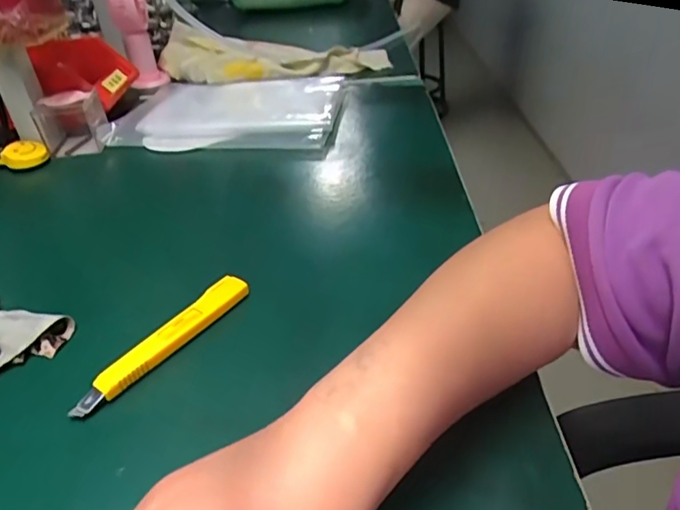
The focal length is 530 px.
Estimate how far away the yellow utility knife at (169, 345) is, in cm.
33.6
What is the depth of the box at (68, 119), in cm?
59.8
